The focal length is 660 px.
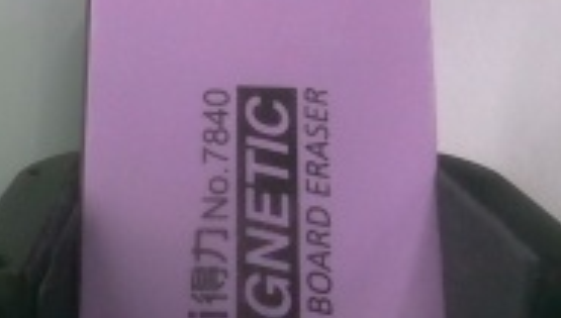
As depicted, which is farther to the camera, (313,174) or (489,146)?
(489,146)

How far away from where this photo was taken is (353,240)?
81 millimetres

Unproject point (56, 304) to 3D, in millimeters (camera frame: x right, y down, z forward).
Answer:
(-24, 15, 67)

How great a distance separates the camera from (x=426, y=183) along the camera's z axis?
0.09 m

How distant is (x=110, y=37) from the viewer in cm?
8.0

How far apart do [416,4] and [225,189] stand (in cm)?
3.5

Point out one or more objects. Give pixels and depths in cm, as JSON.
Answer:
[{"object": "eraser", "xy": [259, 174], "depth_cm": 8.0}]

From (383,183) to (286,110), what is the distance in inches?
0.59

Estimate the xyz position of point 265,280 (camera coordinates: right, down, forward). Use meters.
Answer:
(-0.002, 0.014, 0.078)

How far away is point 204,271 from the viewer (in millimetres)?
77

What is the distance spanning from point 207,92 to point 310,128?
0.01 m

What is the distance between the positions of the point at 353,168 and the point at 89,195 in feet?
0.11

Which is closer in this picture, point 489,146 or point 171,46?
point 171,46

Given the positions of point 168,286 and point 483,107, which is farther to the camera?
point 483,107

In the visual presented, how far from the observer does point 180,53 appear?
0.08m

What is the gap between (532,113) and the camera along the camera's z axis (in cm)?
39.0

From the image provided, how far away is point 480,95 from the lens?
0.41 metres

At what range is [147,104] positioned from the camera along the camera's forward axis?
0.08 m
